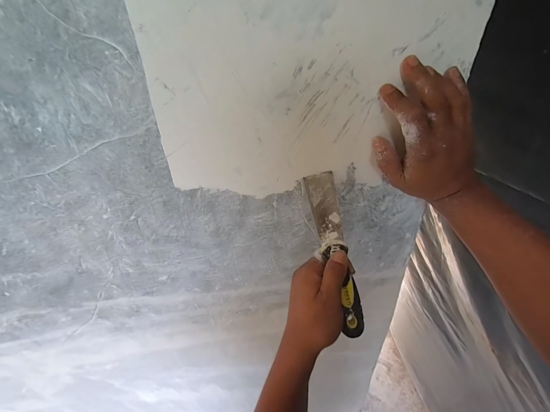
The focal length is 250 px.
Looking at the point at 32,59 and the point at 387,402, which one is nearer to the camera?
the point at 32,59

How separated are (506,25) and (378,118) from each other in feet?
0.61

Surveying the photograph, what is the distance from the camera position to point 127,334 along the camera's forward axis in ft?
1.53

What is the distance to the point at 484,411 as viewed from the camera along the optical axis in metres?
0.70

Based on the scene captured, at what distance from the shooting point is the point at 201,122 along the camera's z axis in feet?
0.87

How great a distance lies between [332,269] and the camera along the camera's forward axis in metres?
0.27

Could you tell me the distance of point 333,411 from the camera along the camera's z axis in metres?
0.86

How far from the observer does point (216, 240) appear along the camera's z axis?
36.2 centimetres

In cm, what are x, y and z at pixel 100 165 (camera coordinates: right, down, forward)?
(-20.0, -4.7, 28.1)

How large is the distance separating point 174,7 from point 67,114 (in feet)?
0.50

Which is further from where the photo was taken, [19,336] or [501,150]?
[19,336]

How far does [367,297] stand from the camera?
46.9 cm

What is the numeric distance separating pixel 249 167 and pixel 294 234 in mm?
127

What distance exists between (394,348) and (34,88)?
1753mm

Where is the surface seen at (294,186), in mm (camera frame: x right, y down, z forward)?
(26, -25, 322)

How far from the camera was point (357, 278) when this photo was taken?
0.43 metres

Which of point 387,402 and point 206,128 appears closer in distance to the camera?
point 206,128

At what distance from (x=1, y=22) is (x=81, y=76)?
6.1 cm

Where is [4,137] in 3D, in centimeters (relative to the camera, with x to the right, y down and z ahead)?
(-28.1, -7.2, 25.5)

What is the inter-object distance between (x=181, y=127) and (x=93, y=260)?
0.25 meters

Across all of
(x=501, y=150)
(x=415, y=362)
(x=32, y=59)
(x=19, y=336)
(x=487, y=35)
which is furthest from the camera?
(x=415, y=362)

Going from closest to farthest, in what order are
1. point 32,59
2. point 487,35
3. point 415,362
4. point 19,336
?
point 32,59, point 487,35, point 19,336, point 415,362

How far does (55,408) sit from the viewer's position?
0.66 metres
